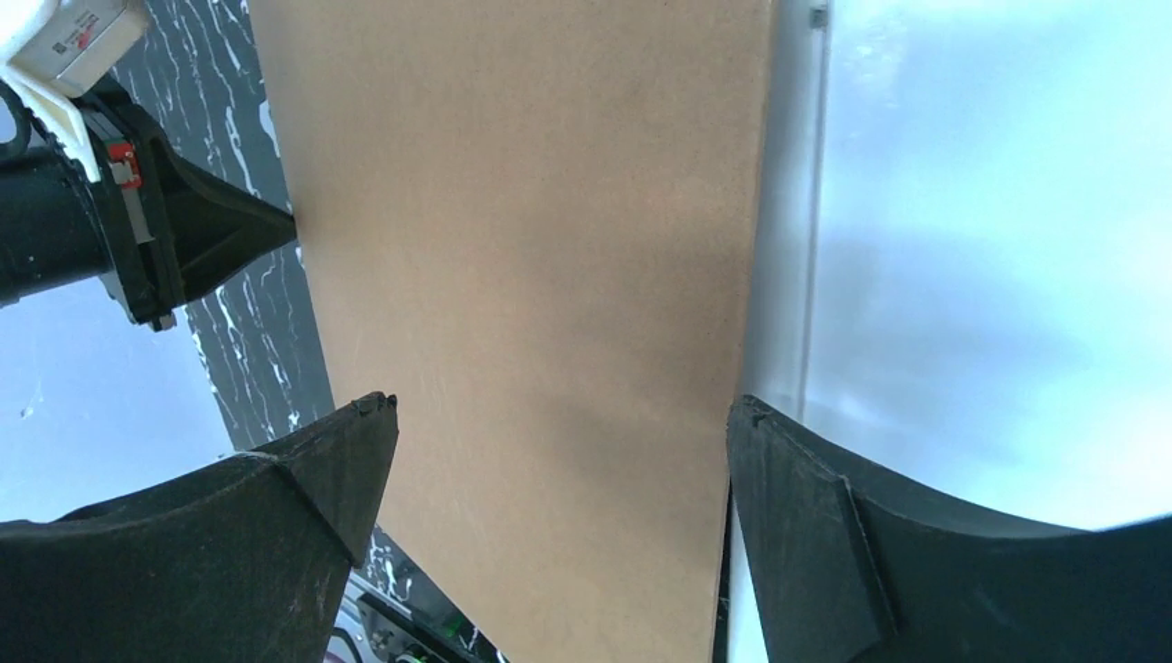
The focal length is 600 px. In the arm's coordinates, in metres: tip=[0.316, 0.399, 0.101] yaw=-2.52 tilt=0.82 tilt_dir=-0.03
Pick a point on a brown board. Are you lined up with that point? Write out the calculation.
Brown board: pixel (518, 137)
Spot straight below the gripper: (664, 346)
Error right in the image ≈ -0.061 m
Error up in the image ≈ 0.057 m
Image right, in the arm's axes = (cos(yaw), sin(yaw)) = (cos(-2.52), sin(-2.52)) = (-0.813, -0.582)
Image up, in the arm's axes = (-sin(yaw), cos(yaw)) = (0.582, -0.813)
Move = error right × image right + error up × image up = -0.061 × (-0.813, -0.582) + 0.057 × (0.582, -0.813) = (0.083, -0.011) m
Goal = tip + move = (0.316, 0.399) + (0.083, -0.011) = (0.399, 0.388) m
Distance to move = √(0.083² + (-0.011)²) = 0.084 m
Lined up (within 0.02 m)? 0.084 ≥ 0.02, so no
